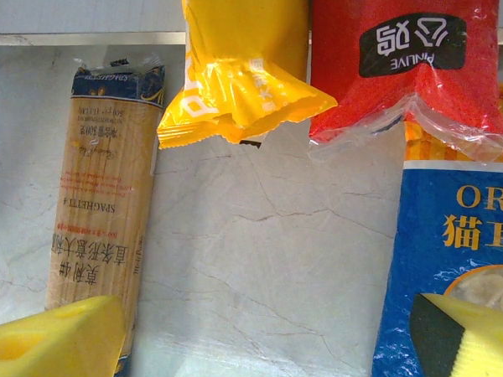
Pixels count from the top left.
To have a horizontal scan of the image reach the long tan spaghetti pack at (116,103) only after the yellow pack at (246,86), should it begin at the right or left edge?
Right
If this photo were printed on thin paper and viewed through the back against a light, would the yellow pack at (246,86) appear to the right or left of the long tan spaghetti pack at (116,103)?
Left
